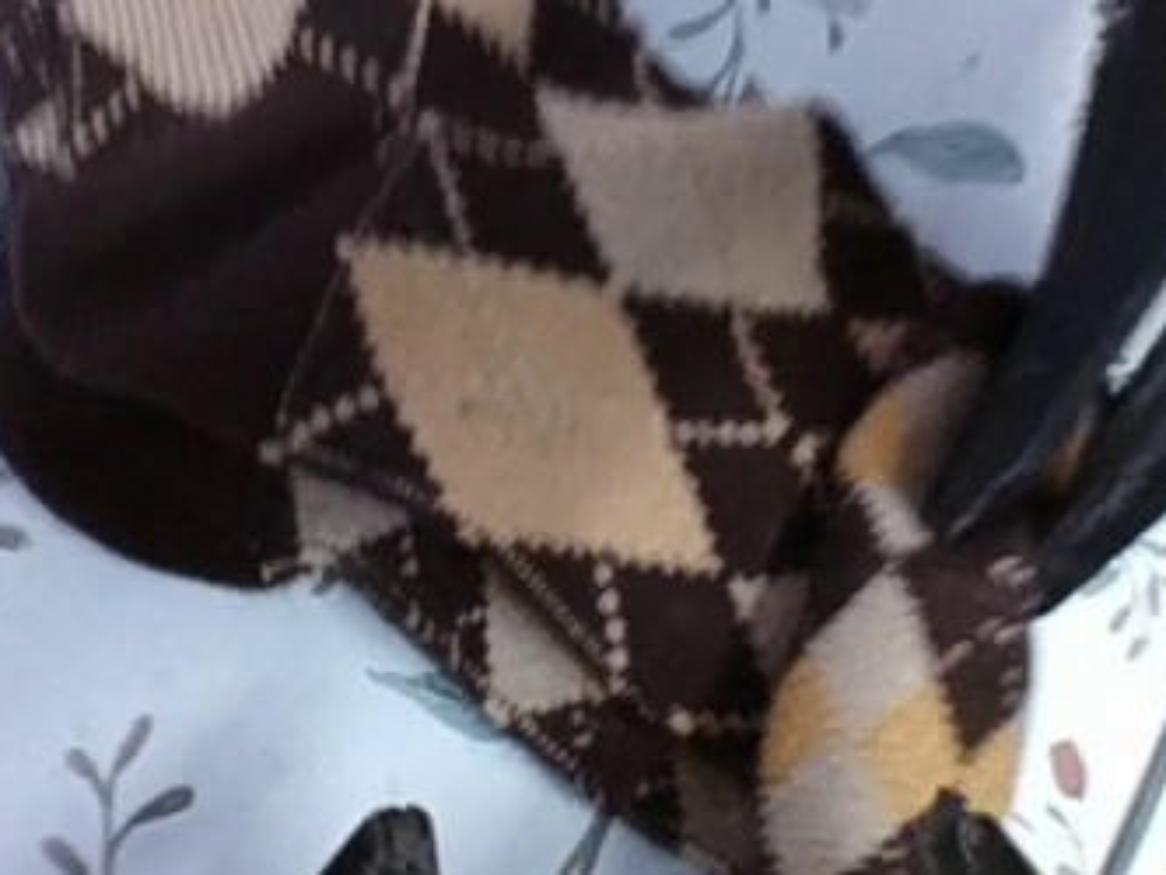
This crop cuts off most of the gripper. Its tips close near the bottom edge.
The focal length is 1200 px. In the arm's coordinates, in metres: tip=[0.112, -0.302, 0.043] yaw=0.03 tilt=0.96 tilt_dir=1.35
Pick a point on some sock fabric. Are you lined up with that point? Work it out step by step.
Sock fabric: pixel (393, 295)
Going straight down, the gripper lands at: (574, 857)
Offset right in the image ~ -0.026 m
Offset up in the image ~ 0.061 m
Image right, in the arm's axes = (cos(yaw), sin(yaw)) = (cos(0.03), sin(0.03)) = (1.000, 0.030)
Image up, in the arm's axes = (-sin(yaw), cos(yaw)) = (-0.030, 1.000)
Move = offset right * image right + offset up * image up = -0.026 * (1.000, 0.030) + 0.061 * (-0.030, 1.000) = (-0.028, 0.060) m
Goal = tip + move = (0.112, -0.302) + (-0.028, 0.060) = (0.084, -0.242) m
Length of the move = sqrt((-0.028)**2 + 0.060**2) = 0.066 m
Lined up (within 0.02 m)? 0.066 >= 0.02, so no
